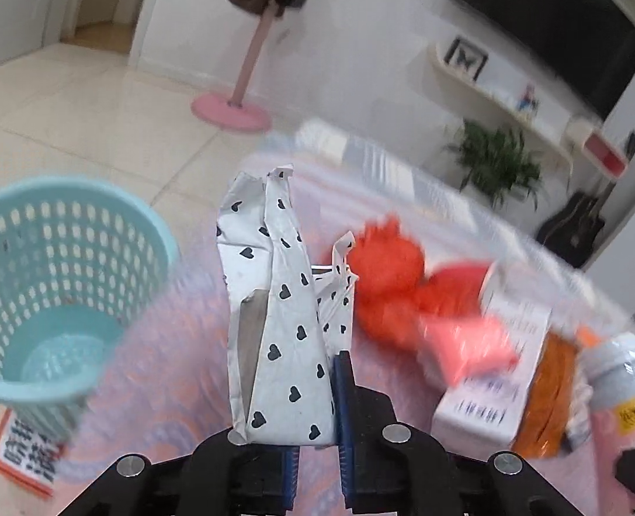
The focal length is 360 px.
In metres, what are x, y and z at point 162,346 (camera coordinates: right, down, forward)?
(-0.087, 0.048, 0.184)

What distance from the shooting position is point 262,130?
4.732 ft

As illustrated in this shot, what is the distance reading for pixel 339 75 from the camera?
1.550 meters

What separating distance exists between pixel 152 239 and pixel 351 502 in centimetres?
35.3

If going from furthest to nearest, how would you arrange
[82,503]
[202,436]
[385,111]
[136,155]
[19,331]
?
[385,111] > [136,155] > [19,331] > [202,436] > [82,503]

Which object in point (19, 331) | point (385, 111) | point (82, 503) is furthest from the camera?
point (385, 111)

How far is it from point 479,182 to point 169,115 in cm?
136.8

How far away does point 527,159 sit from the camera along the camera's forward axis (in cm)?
138.4

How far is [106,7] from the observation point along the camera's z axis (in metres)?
2.088

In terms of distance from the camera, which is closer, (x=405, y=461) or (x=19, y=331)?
(x=405, y=461)

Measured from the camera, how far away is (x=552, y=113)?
148.9cm

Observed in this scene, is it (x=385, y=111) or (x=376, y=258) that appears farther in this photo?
(x=385, y=111)

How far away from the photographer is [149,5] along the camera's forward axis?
4.382 ft

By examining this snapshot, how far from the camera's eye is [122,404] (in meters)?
0.151

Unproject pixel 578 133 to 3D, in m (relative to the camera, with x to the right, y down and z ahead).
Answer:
(1.352, -0.672, 1.439)

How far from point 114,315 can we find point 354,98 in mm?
1514

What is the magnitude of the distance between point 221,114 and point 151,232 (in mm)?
1192

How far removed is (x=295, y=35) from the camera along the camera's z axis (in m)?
1.442

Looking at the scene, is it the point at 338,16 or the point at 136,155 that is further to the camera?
the point at 338,16

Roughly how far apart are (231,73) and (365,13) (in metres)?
0.700

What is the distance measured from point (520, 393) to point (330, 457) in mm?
125

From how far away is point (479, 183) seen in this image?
5.009 ft

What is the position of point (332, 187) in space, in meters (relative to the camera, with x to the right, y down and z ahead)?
(0.017, -0.080, 0.402)
